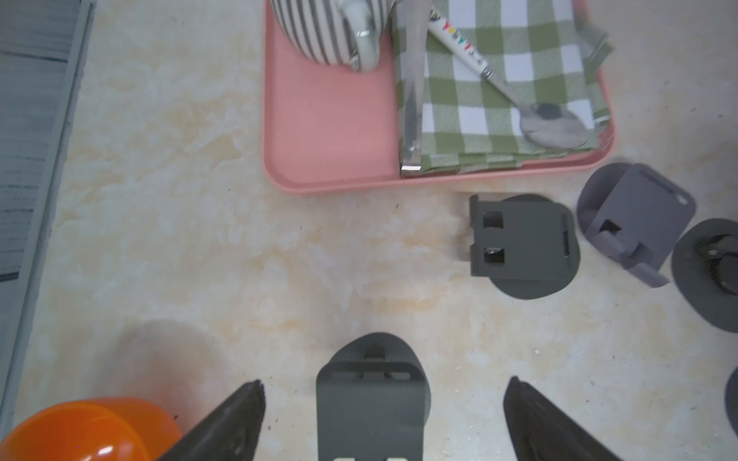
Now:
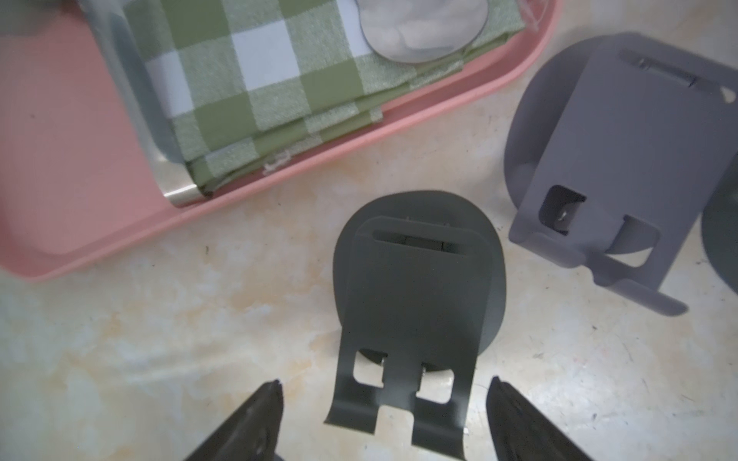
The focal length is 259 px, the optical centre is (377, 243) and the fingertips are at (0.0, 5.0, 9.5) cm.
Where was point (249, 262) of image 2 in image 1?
[422, 219]
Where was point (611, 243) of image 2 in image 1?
[631, 254]
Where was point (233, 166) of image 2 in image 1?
[444, 164]
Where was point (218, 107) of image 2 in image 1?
[447, 135]
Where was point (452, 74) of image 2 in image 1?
[559, 157]
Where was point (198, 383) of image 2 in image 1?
[366, 286]
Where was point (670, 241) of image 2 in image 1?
[659, 258]
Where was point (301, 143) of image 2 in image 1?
[479, 165]
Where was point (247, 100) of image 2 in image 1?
[461, 137]
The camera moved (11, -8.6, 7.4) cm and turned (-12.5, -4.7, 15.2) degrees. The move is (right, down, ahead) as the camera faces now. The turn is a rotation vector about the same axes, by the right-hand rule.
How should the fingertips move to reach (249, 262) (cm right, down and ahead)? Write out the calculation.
Match in image 1: (422, 219)
Lens distortion: small
Corrected for the turn = (422, 219) rotated by (12.5, 4.7, -15.2) degrees = (431, 145)
Parallax in x = 431 - 249 = 182 px
Pixels from centre = 431 - 377 = 54 px
Depth = (focal length * move right - pixels from centre * move ahead) / parallax = (259 * 11 - 54 * 7.4) / 182 = (2849 - 399.6) / 182 = 2449.4 / 182 = 13.5 cm
Right of the camera = (x - centre x) * depth / focal length = (249 - 377) * 13.5 / 259 = -6.7 cm
Down from the camera = (y - centre y) * depth / focal length = (262 - 243) * 13.5 / 259 = 1.0 cm
Offset = (right, down, depth) - fingertips = (-6.7, 1.0, 13.5) - (0.0, 5.0, 9.5) = (-6.7, -4.0, 4.0) cm
Between the fingers? no
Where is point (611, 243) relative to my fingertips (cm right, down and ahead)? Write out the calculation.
Match in image 1: (631, 254)
Lens distortion: small
Corrected for the turn = (631, 254) rotated by (12.5, 4.7, -15.2) degrees = (675, 116)
Parallax in y = 116 - 243 = -127 px
Pixels from centre = 116 - 243 = -127 px
Depth = (focal length * move down - pixels from centre * move ahead) / parallax = (259 * (-8.6) - (-127) * 7.4) / (-127) = (-2227.4 - (-939.8)) / (-127) = -1287.6 / (-127) = 10.1 cm
Right of the camera = (x - centre x) * depth / focal length = (611 - 377) * 10.1 / 259 = 9.1 cm
Down from the camera = (y - centre y) * depth / focal length = (243 - 243) * 10.1 / 259 = 0.0 cm
Offset = (right, down, depth) - fingertips = (9.1, 0.0, 10.1) - (0.0, 5.0, 9.5) = (9.1, -5.0, 0.6) cm
Between the fingers? no
